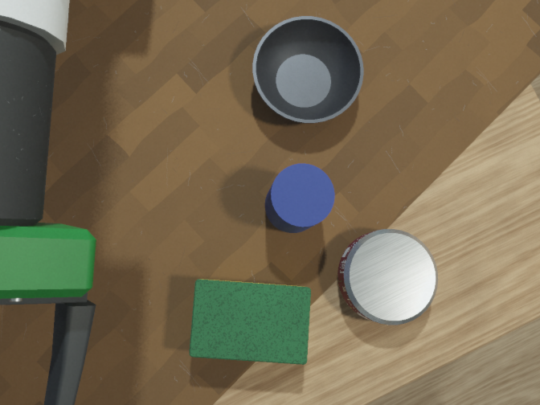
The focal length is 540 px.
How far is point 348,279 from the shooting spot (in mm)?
475

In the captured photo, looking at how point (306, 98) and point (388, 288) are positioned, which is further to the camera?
point (306, 98)

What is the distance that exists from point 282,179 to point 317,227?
0.283 feet

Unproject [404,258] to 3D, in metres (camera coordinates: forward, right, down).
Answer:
(0.481, 0.119, 0.050)

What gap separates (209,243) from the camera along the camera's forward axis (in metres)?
0.503

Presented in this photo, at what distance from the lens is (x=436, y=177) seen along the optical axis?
1.739 ft

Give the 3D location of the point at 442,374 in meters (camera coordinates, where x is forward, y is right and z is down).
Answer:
(1.421, 0.450, 0.449)

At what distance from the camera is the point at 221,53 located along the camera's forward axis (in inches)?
20.81

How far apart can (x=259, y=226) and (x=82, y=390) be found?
8.63 inches

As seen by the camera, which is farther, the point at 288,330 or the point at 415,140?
the point at 415,140

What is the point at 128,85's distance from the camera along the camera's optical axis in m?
0.516

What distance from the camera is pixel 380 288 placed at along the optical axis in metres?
0.475

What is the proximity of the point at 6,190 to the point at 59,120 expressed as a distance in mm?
330

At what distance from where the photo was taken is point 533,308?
1.710 feet

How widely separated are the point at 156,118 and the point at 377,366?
313 mm

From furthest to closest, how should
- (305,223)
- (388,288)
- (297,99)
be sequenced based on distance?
(297,99) → (388,288) → (305,223)

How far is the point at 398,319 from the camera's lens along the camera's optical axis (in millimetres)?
473
